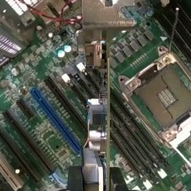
The bare CPU socket at 167,94 lies at roughly 0.31 metres from the camera.
Width-wise, the bare CPU socket at 167,94 comes in at 0.05 metres.
From where the picture was taken, the gpu at 98,125 is about 0.15 metres away.
